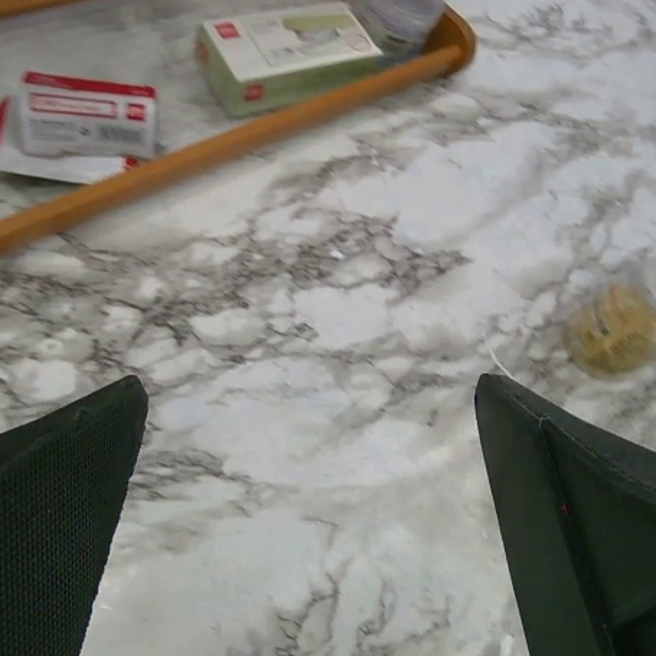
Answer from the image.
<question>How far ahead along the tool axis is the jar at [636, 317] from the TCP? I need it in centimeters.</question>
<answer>About 11.2 cm along the axis.</answer>
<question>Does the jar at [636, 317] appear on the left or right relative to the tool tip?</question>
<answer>It's right for the jar at [636, 317].</answer>
